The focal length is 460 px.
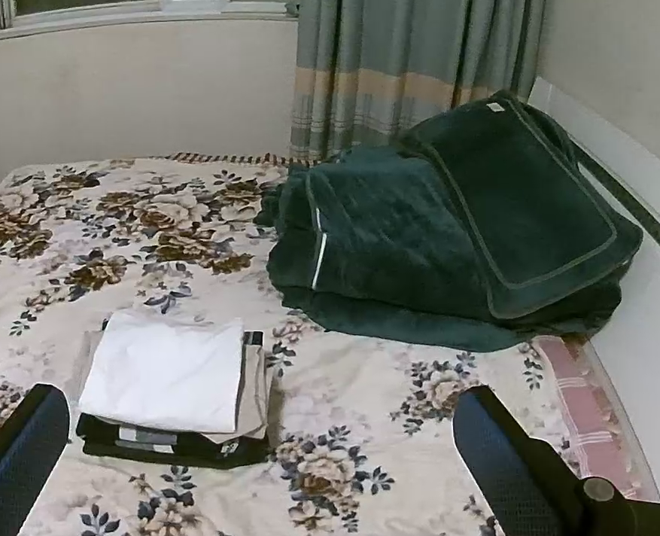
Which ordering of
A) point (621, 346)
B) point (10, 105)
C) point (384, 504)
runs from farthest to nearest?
point (10, 105)
point (621, 346)
point (384, 504)

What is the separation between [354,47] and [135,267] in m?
0.938

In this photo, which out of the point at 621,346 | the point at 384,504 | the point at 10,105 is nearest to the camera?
the point at 384,504

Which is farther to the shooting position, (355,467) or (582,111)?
(582,111)

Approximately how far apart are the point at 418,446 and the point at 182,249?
663 millimetres

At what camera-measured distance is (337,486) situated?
2.070 ft

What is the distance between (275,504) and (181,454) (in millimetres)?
149

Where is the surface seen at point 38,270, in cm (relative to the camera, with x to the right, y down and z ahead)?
(-65.5, 1.0, 90.8)

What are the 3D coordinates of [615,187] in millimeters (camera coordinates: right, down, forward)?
(697, -182, 961)

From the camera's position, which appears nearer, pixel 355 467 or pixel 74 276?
pixel 355 467

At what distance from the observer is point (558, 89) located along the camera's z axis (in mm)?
1223

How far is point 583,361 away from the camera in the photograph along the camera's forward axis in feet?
3.007

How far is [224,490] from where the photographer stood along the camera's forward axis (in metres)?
0.597

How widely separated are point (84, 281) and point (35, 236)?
26.8 cm

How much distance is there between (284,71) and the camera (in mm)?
1431

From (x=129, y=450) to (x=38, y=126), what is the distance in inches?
59.51

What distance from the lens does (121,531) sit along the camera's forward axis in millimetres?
512

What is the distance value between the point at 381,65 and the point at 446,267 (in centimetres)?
81.3

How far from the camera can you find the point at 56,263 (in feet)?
3.068

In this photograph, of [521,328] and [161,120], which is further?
[161,120]

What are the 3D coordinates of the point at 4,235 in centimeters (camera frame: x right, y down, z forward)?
(-84.5, -8.2, 100.1)

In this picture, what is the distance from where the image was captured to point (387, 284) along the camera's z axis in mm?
878

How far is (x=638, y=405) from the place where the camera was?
0.796 m
